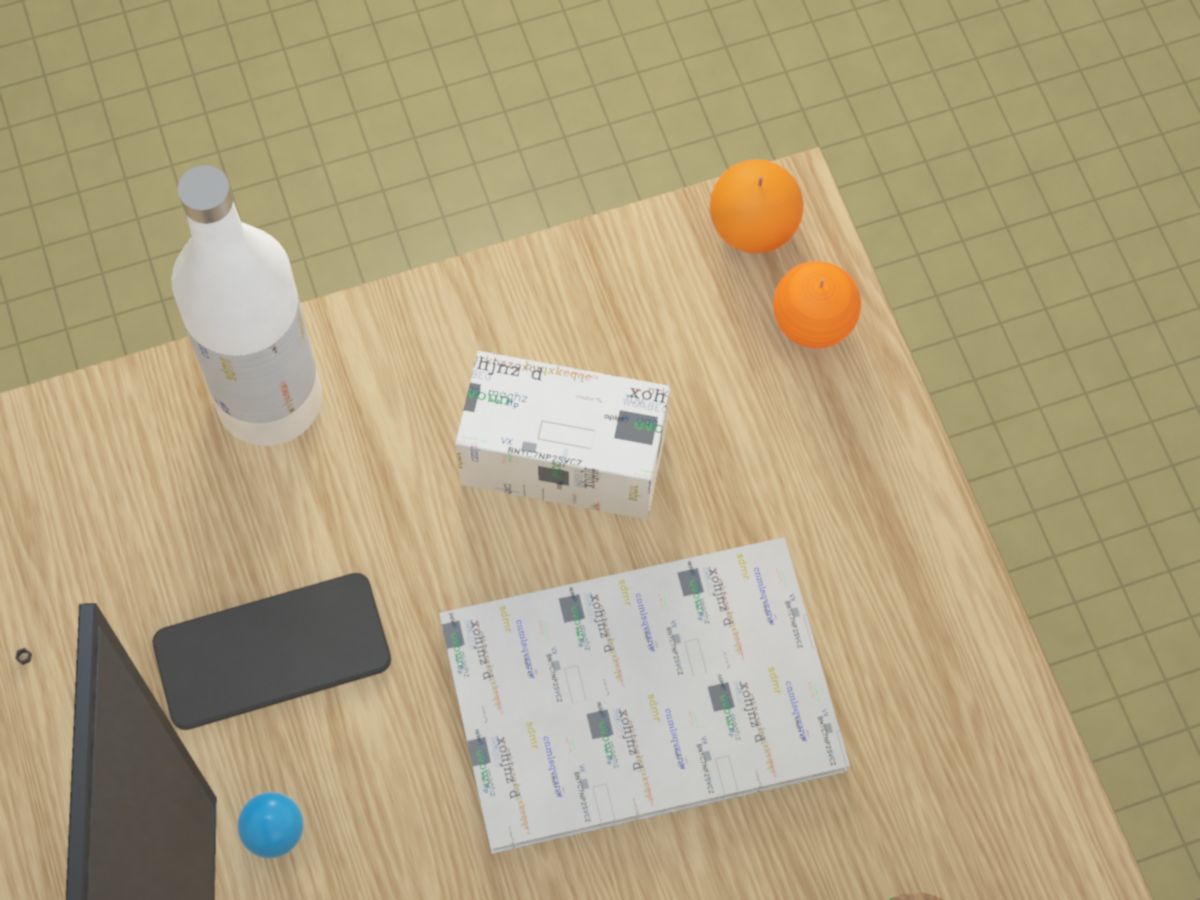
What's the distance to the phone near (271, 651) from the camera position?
4.9 feet
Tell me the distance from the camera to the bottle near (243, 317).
4.5 feet
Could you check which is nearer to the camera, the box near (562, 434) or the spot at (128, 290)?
the box near (562, 434)
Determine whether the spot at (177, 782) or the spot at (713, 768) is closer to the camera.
the spot at (177, 782)
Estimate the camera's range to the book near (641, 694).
4.8 feet
